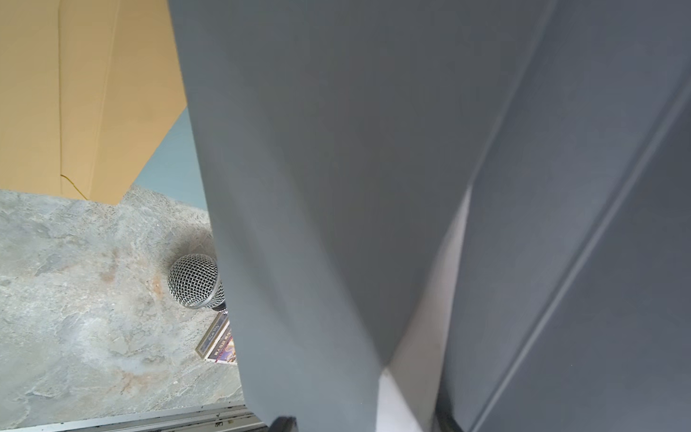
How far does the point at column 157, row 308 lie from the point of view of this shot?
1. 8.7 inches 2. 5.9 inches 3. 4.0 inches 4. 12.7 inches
4.
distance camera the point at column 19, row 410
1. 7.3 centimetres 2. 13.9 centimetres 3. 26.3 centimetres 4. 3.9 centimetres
3.
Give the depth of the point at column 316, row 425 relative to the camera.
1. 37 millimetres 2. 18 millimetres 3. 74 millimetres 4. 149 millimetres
4.
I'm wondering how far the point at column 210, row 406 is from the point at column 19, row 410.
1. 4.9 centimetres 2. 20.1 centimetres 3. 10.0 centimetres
2.
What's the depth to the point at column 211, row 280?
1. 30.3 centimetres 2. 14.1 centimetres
1.
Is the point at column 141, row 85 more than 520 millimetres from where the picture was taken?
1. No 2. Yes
1.
